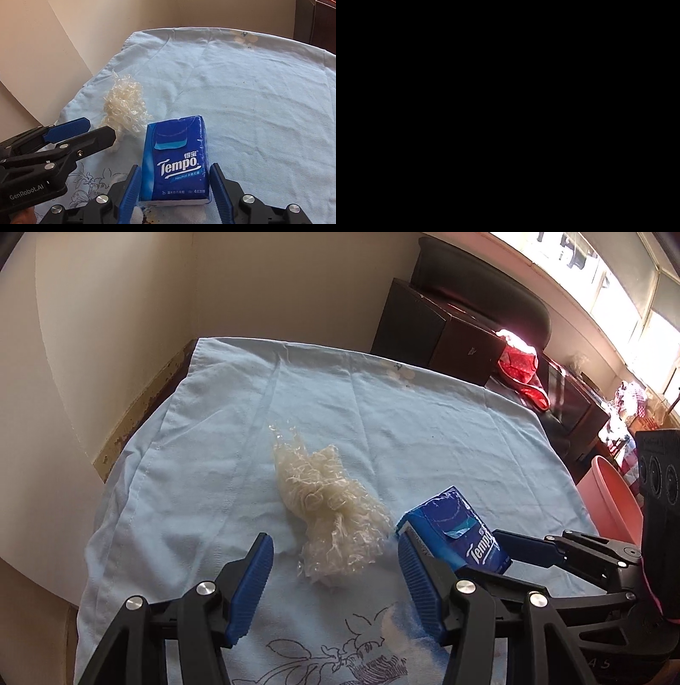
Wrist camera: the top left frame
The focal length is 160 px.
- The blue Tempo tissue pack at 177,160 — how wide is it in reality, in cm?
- 5.3 centimeters
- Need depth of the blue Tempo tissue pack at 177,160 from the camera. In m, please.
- 0.125 meters
